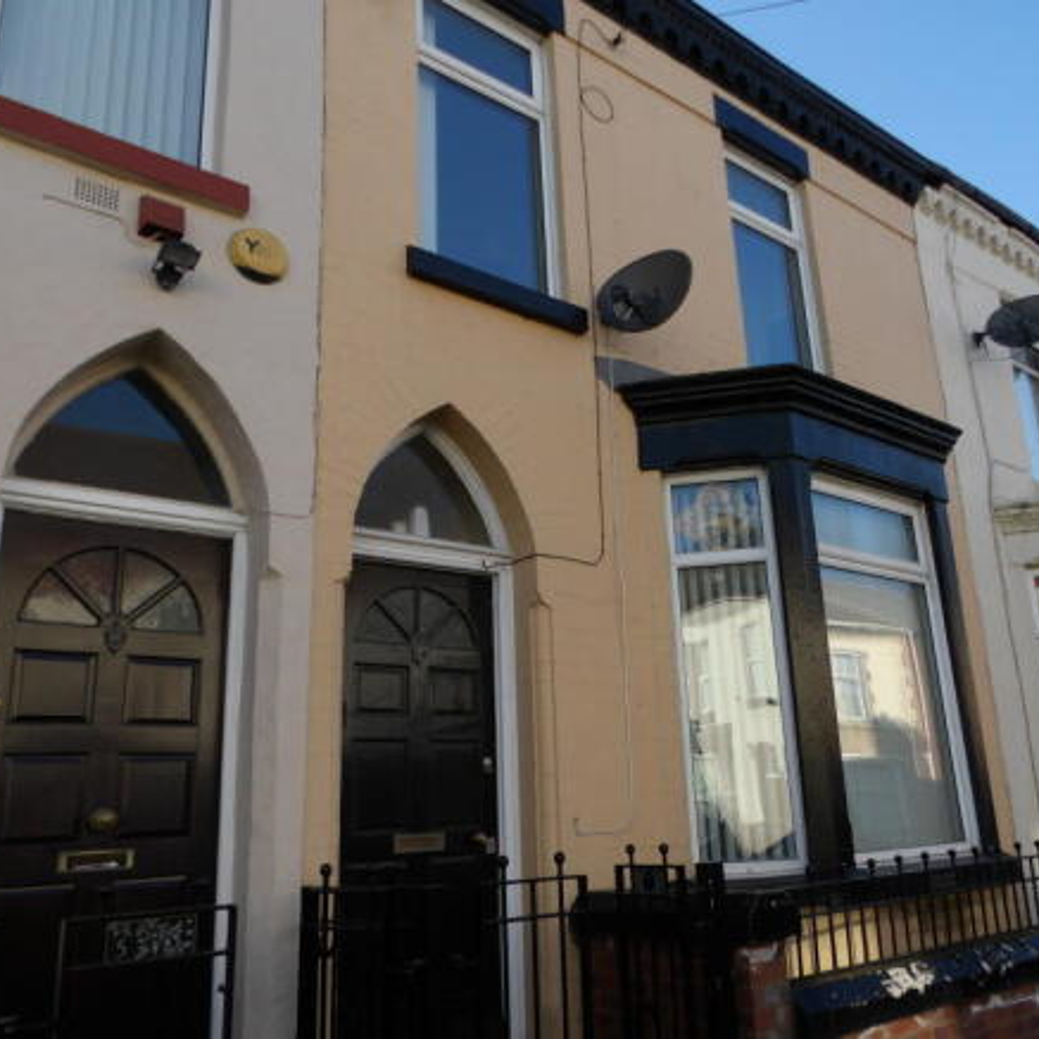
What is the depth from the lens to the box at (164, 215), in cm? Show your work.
Edge pixels: (137, 218), (186, 218)
Actual span across the view: about 19.4 cm
Apparent span = 186 - 137 = 49 px
Focal length: about 960 px
Distance from the camera = focal length * actual span / apparent span = 960 * 19.4 / 49 = 380.1 cm
